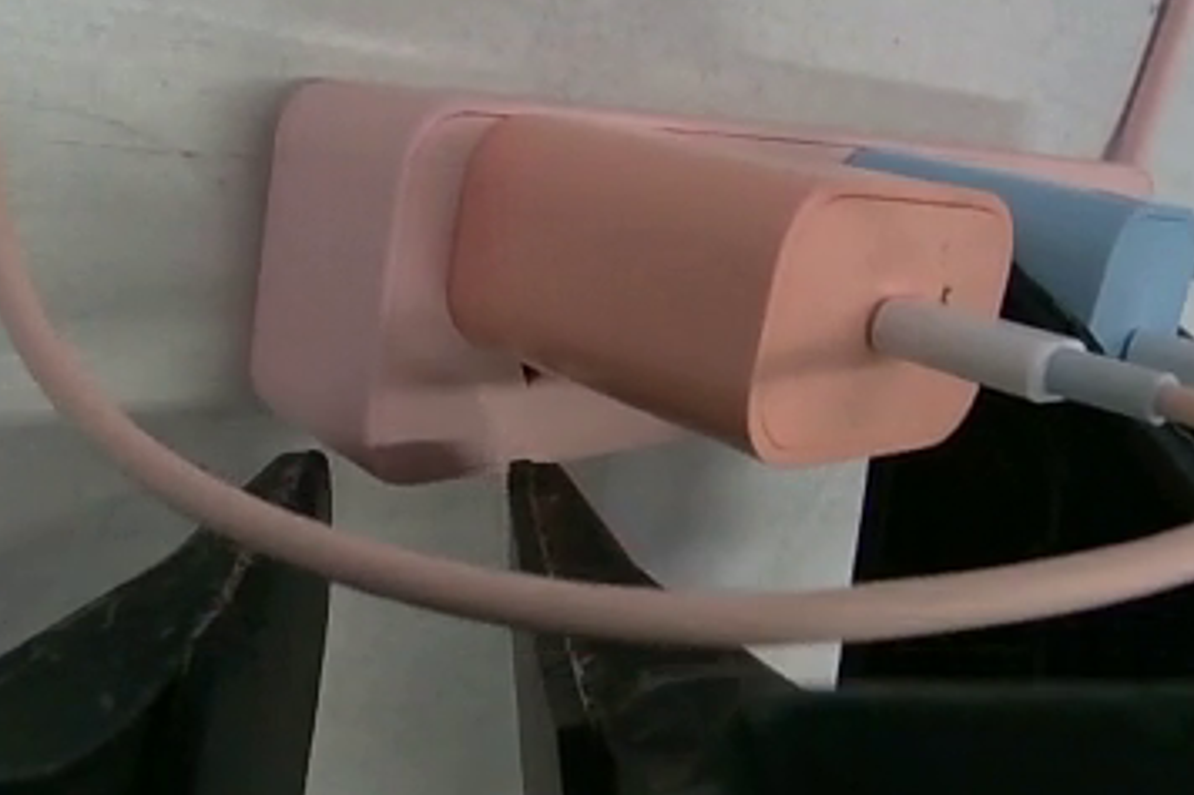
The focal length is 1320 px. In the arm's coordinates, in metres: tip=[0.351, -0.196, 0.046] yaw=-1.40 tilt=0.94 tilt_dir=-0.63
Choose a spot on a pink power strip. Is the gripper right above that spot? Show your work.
Pink power strip: pixel (360, 353)
Spot straight below the gripper: (417, 489)
Error right in the picture: about -0.006 m
Error up in the picture: about 0.016 m
Picture right, in the arm's axes = (cos(yaw), sin(yaw)) = (cos(-1.40), sin(-1.40)) = (0.170, -0.985)
Picture up, in the arm's axes = (-sin(yaw), cos(yaw)) = (0.985, 0.170)
Move = error right * picture right + error up * picture up = -0.006 * (0.170, -0.985) + 0.016 * (0.985, 0.170) = (0.015, 0.009) m
New position = tip + move = (0.351, -0.196) + (0.015, 0.009) = (0.366, -0.187) m
Distance to move = sqrt(0.015^2 + 0.009^2) = 0.017 m
Lined up (within 0.02 m)? 0.017 < 0.02, so yes
